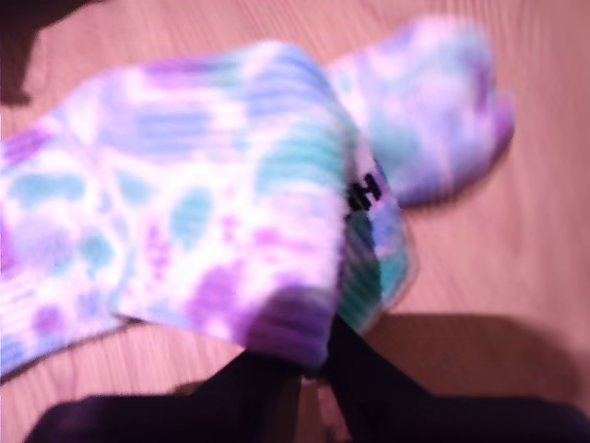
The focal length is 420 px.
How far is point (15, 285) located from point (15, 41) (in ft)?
0.376

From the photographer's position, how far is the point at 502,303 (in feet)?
0.528

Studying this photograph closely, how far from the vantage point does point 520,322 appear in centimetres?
16.0

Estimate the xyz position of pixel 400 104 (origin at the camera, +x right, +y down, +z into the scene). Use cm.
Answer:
(3.6, -4.4, 15.4)

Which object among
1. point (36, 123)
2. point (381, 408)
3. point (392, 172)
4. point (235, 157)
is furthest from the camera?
point (36, 123)

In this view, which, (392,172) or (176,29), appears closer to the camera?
(392,172)

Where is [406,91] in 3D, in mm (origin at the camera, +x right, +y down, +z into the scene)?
(39, -49, 155)

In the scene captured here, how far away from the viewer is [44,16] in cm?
19.1

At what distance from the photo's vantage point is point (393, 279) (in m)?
0.155

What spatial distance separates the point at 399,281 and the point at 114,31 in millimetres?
164

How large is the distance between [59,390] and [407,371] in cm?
13.2

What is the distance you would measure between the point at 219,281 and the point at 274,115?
0.143 feet

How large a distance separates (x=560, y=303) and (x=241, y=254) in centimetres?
13.1

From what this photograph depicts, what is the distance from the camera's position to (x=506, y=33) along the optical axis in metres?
0.179

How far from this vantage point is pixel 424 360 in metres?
0.158

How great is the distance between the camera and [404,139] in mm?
145

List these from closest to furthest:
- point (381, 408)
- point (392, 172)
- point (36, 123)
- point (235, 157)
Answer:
1. point (381, 408)
2. point (235, 157)
3. point (392, 172)
4. point (36, 123)

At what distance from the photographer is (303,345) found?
0.090 m

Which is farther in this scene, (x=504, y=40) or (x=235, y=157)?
(x=504, y=40)

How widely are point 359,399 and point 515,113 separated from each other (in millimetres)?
147

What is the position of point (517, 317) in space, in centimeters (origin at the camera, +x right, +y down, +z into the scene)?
(8.2, 3.6, 16.0)

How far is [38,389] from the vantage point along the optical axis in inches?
6.25

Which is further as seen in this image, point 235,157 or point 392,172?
point 392,172
